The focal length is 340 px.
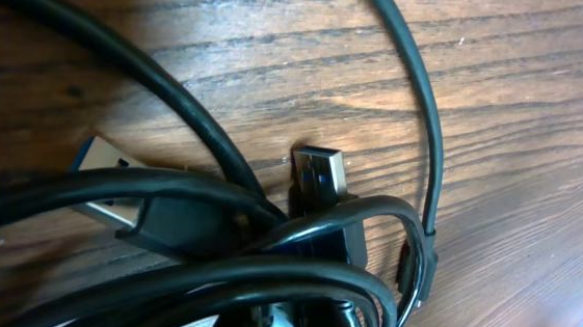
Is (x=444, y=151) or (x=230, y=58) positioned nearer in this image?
(x=230, y=58)

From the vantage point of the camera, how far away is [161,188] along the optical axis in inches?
2.40

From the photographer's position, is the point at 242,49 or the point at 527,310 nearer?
the point at 242,49

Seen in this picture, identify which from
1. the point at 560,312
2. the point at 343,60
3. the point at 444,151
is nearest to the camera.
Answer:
the point at 343,60

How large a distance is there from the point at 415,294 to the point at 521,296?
0.618 feet

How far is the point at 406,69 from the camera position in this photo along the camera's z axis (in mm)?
91

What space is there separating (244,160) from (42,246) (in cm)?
4.3

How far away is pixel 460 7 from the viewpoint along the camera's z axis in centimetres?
9.1

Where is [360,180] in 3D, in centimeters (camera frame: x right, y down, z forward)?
(2.1, 0.5, 10.1)

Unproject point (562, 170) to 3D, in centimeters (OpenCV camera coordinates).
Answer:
(14.7, 0.4, 18.2)

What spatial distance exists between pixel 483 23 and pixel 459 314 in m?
0.175

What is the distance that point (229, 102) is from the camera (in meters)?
0.070

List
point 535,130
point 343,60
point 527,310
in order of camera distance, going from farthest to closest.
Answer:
point 527,310 → point 535,130 → point 343,60

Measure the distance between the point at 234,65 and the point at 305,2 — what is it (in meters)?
0.019

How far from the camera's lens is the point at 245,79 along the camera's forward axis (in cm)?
6.9

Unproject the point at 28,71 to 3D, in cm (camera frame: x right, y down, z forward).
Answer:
(-4.0, -1.4, 5.1)

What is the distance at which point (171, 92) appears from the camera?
0.062 metres

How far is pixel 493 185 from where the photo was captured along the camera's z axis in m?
0.148

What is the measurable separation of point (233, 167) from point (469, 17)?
7.7cm

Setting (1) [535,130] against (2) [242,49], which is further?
(1) [535,130]

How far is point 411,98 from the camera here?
9.7 centimetres

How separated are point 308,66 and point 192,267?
48 millimetres

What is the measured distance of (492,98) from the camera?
11.7 centimetres
